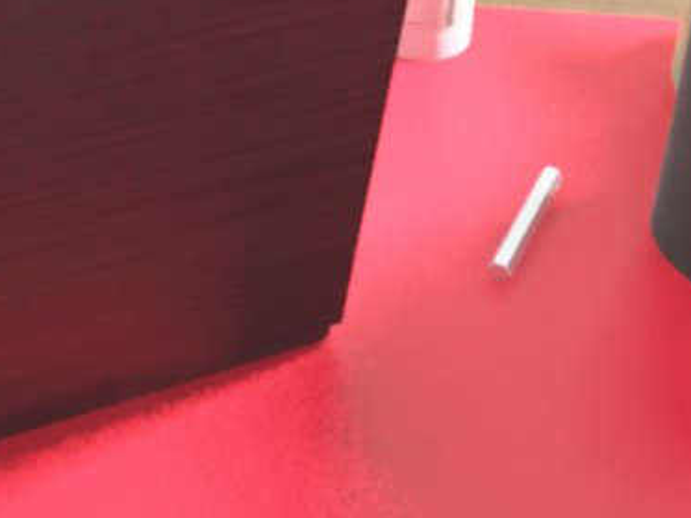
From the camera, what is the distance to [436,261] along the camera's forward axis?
1.832ft

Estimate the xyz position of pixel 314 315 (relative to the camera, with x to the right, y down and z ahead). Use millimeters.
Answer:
(-10, 18, 506)

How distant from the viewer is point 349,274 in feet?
1.636

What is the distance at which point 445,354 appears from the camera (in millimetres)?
520

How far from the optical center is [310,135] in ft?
1.441

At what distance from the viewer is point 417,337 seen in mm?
526

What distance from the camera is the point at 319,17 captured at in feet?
1.332

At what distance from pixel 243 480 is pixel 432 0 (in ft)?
0.839

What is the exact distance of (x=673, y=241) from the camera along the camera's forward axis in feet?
1.831

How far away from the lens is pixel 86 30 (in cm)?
37.2

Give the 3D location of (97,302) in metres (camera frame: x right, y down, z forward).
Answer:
(-0.071, 0.013, 0.450)

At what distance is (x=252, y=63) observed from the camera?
0.407m

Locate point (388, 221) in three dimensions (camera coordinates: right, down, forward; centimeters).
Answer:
(1.6, -1.4, 57.6)
